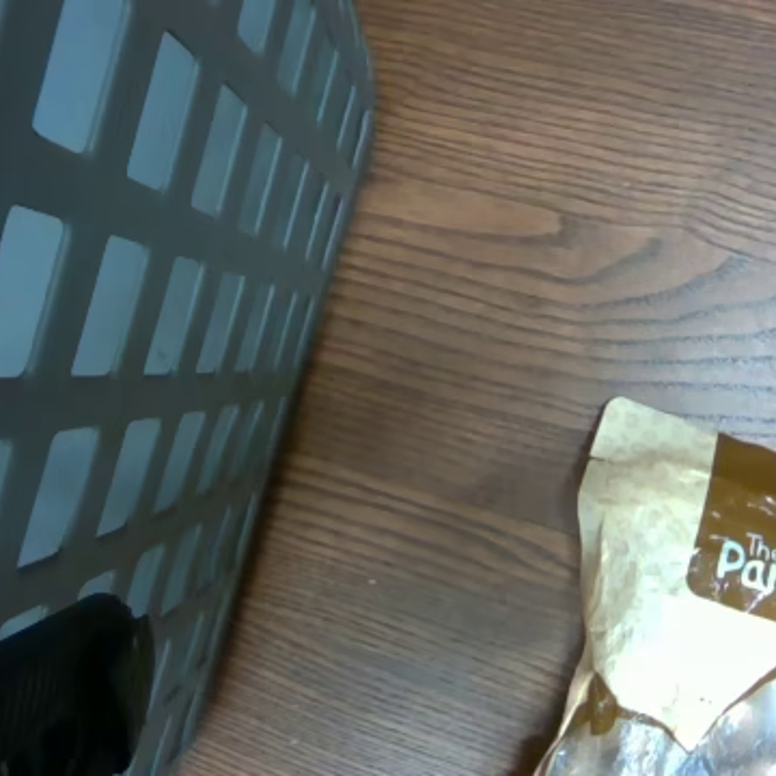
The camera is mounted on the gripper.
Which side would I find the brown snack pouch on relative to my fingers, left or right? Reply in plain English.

From what I can see, right.

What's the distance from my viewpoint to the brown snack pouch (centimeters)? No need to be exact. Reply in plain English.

The brown snack pouch sits about 25 centimetres away.

